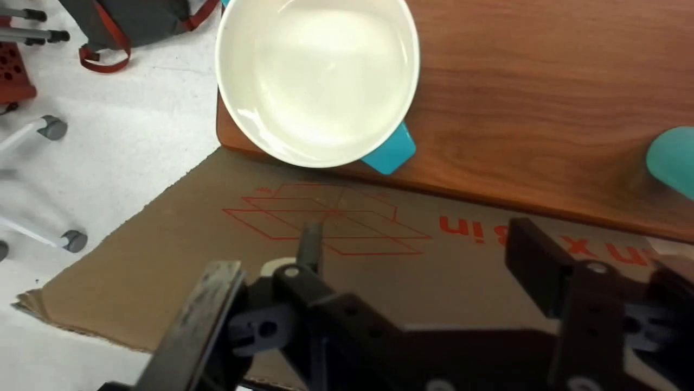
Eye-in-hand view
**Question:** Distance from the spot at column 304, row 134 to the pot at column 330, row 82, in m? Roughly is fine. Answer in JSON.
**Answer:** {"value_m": 0.04}

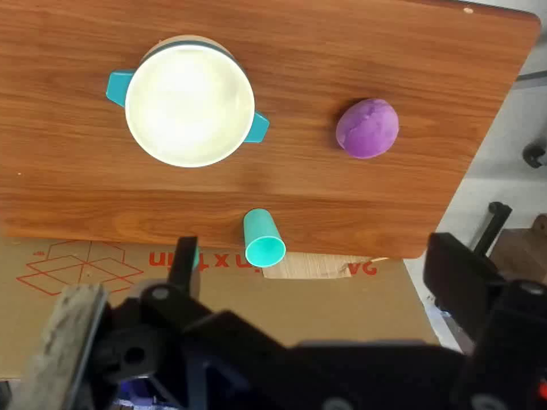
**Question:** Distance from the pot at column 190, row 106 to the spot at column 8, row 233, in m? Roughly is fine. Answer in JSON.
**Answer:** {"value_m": 0.31}

